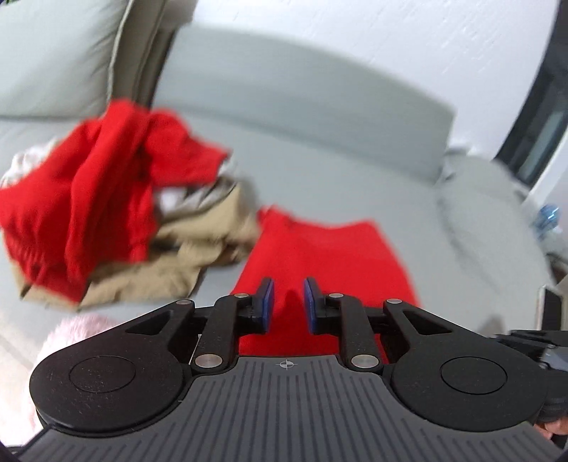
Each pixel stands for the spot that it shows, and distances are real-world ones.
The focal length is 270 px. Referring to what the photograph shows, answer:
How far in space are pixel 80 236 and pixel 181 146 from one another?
147 millimetres

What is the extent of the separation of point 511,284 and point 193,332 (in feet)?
1.926

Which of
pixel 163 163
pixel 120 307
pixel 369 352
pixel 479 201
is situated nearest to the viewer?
pixel 369 352

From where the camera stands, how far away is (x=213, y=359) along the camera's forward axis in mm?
63

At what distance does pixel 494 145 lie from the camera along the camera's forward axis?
2.514ft

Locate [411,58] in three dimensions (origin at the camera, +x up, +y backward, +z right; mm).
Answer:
(511, -624, 371)

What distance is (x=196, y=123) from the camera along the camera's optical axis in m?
0.627

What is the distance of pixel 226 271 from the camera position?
272 millimetres

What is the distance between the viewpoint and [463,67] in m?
0.604

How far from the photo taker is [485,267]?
1.476ft

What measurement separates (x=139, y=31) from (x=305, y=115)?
538 mm

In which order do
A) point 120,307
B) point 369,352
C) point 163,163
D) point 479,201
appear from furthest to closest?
point 479,201
point 163,163
point 120,307
point 369,352

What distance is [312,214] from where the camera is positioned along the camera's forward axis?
1.484 ft

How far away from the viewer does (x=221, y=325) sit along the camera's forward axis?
0.079 metres

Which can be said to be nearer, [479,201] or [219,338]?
[219,338]

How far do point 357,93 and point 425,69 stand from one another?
0.264 m

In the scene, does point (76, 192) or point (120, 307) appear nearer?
point (76, 192)

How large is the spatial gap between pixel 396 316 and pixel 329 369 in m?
0.038

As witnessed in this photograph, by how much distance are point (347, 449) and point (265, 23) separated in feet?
2.930

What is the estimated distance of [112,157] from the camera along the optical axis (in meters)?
0.189

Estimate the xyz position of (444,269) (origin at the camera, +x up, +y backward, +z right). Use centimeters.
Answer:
(-8.0, -44.6, 29.8)

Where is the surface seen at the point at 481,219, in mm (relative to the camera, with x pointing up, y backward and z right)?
(20, -544, 484)

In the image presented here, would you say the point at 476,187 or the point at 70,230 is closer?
the point at 70,230
